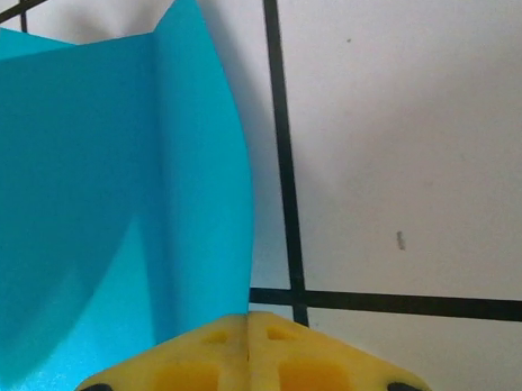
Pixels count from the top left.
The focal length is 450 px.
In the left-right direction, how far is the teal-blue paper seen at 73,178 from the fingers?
Looks like 0.040 m to the left.

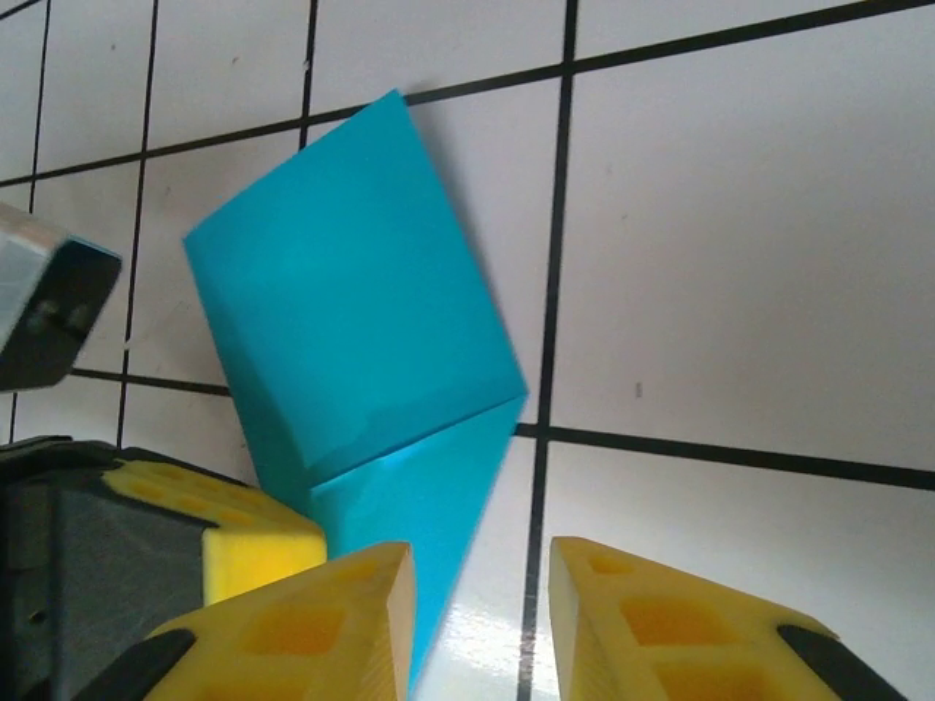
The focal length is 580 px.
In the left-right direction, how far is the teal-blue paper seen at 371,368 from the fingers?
Looks like 0.032 m to the left.

